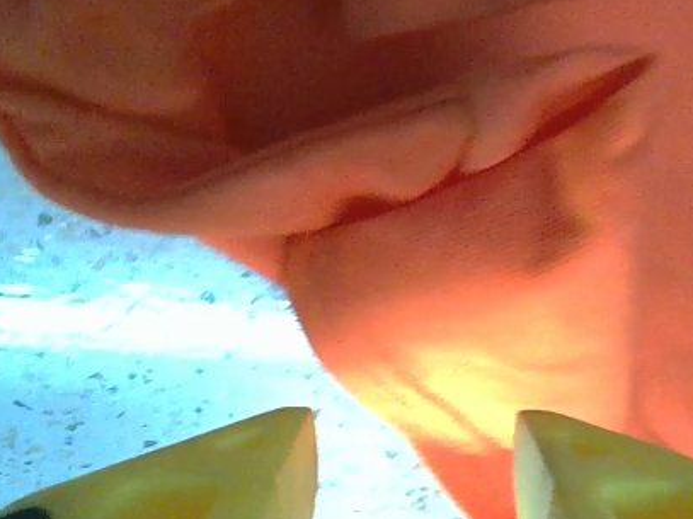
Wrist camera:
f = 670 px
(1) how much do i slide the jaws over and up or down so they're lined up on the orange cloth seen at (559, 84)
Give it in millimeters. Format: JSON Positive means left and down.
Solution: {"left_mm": -26, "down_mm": -36}
